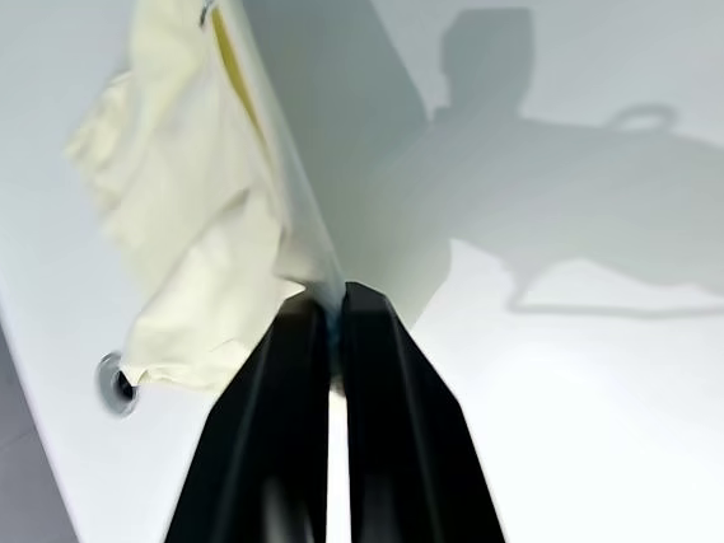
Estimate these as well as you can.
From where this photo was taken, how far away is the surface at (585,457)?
approx. 7.4 inches
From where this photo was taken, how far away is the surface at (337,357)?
approx. 3.1 inches
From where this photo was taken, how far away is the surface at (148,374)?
approx. 10.6 inches
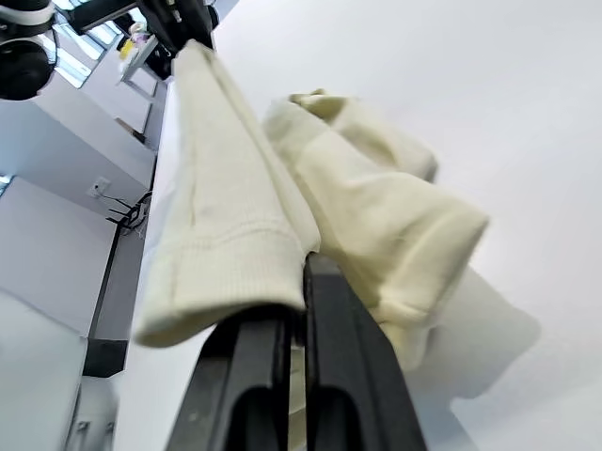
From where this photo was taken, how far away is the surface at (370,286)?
approx. 4.0 inches
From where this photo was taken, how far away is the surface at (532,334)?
approx. 4.2 inches
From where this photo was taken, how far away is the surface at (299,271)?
approx. 2.9 inches
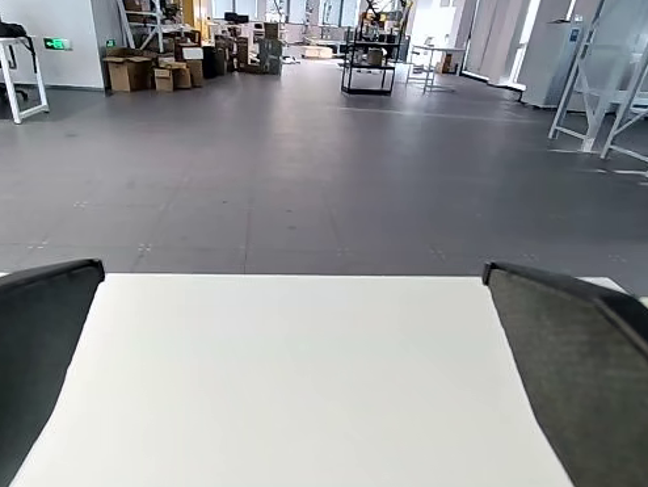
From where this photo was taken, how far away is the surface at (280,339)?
approx. 14.5 inches
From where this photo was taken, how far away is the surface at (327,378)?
approx. 13.2 inches
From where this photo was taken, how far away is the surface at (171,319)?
approx. 14.7 inches
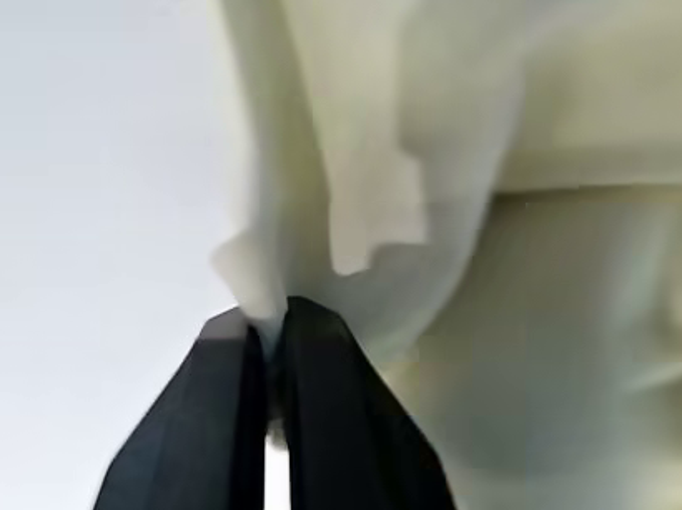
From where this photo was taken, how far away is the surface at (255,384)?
approx. 2.8 inches
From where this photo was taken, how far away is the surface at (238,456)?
approx. 2.3 inches
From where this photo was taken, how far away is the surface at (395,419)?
approx. 2.5 inches
